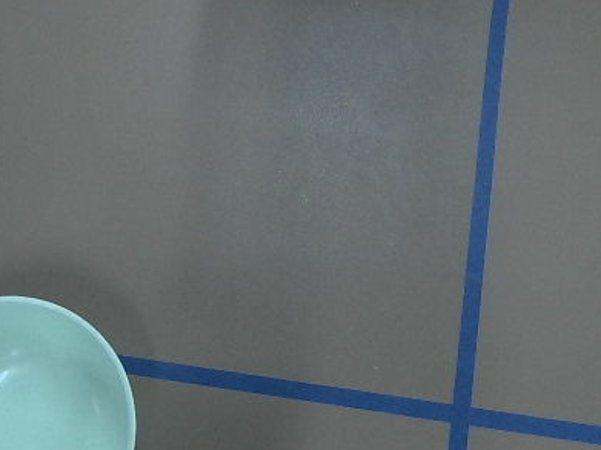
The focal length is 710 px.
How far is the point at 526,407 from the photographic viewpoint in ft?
1.306

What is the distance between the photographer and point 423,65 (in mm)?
458

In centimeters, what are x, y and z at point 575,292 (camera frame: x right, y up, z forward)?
(15.9, -4.0, 41.8)

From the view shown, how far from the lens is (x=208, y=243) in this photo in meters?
0.421

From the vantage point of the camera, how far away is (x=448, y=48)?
461 mm

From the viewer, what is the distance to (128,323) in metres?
0.407

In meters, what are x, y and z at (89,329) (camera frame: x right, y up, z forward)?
(-0.108, -0.053, 0.354)

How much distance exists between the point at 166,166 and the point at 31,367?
143mm

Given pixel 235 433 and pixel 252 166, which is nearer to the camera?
pixel 235 433

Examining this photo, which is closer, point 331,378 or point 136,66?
point 331,378

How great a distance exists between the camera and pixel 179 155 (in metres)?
0.437

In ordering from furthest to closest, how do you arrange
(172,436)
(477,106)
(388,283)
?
(477,106)
(388,283)
(172,436)

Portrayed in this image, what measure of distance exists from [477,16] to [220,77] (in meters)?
0.168

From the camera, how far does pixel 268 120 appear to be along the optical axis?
44.5 centimetres

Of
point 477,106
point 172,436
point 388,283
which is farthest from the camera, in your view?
point 477,106

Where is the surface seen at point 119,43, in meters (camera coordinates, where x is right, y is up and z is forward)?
(-0.116, 0.116, 0.458)

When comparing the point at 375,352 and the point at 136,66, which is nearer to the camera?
the point at 375,352

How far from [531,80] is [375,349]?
195 mm

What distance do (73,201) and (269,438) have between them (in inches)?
7.26

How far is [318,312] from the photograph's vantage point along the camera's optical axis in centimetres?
41.1

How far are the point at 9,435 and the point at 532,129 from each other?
356 mm

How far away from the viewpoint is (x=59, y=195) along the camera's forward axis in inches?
16.85

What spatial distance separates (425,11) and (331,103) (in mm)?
88
